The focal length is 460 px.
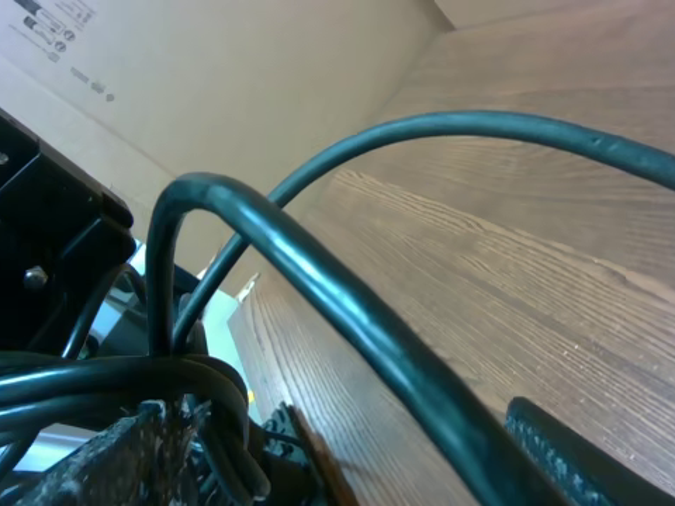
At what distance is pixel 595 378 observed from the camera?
369 mm

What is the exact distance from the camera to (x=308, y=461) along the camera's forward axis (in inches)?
21.16

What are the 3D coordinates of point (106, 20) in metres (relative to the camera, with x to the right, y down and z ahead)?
(-0.399, -0.403, 0.794)

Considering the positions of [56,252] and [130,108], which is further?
[130,108]

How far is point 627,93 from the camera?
19.97 inches

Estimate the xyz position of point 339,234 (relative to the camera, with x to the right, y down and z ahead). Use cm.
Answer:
(0.5, -3.5, 84.5)

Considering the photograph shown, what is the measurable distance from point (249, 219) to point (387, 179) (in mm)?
770

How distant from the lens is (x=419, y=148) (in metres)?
0.79

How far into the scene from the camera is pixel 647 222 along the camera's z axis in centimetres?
40.7

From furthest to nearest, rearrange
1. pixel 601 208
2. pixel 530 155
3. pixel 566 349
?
pixel 530 155 > pixel 601 208 > pixel 566 349

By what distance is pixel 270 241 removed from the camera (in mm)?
67

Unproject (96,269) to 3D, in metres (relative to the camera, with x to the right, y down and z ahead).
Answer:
(-0.089, 0.006, 0.170)

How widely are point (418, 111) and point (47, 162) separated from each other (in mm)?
801

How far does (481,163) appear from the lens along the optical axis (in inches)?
25.19

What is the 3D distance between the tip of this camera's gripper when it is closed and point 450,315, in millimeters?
454

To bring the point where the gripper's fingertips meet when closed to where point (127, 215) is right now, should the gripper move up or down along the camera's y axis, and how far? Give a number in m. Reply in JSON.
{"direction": "up", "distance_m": 0.049}

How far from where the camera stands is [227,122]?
2.995 feet

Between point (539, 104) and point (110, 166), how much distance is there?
2.430 ft

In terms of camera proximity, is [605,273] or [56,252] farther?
[605,273]

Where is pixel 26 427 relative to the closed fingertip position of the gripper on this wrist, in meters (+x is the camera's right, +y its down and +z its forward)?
(-0.071, 0.004, 0.006)

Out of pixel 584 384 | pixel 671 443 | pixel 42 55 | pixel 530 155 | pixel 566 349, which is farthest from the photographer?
pixel 42 55

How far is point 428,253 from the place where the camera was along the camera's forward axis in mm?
622

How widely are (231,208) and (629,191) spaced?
48.0cm

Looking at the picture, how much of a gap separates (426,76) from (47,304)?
91.4 cm

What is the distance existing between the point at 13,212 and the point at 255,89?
0.82m

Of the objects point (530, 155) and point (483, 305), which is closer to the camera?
point (483, 305)

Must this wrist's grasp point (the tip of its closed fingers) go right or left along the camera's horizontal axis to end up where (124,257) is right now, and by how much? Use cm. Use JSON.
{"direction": "left", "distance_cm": 8.5}
